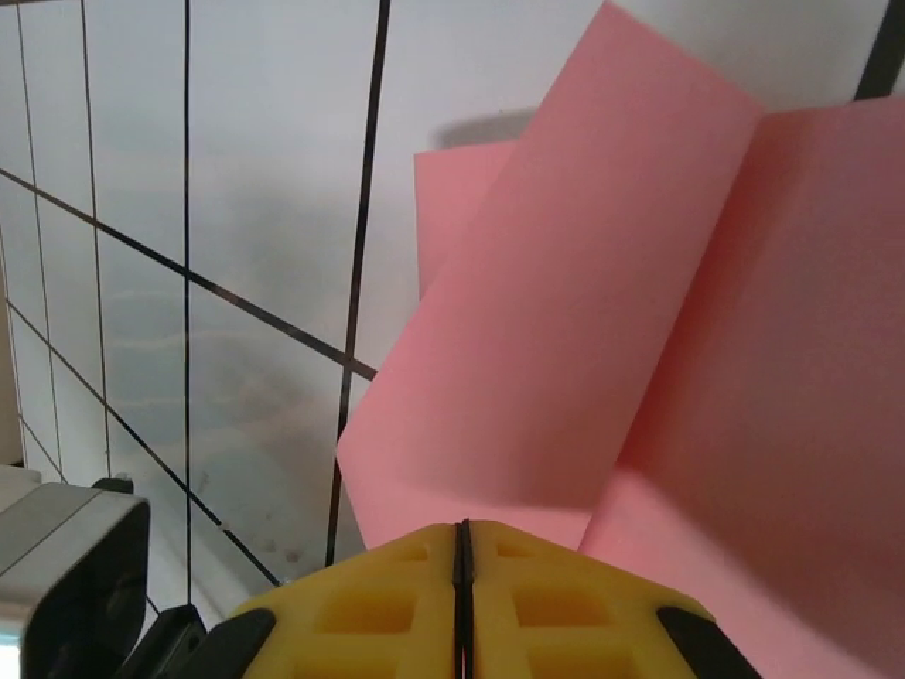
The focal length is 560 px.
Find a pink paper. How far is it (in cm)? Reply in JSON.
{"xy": [586, 283], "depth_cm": 7.7}
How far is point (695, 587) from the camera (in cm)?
10.1
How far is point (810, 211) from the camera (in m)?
0.080
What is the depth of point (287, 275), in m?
0.171
